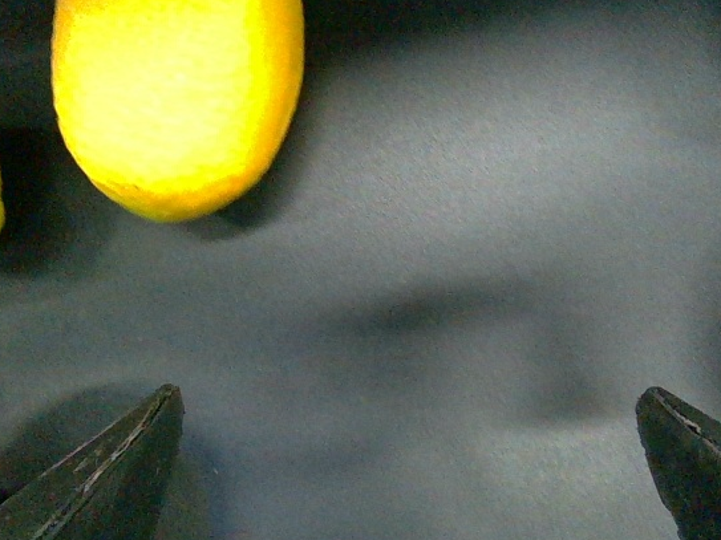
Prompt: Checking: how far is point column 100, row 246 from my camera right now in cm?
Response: 17.3 cm.

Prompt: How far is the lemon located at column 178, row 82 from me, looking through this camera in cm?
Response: 12.3 cm.

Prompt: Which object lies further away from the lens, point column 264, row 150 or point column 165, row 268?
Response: Point column 165, row 268.

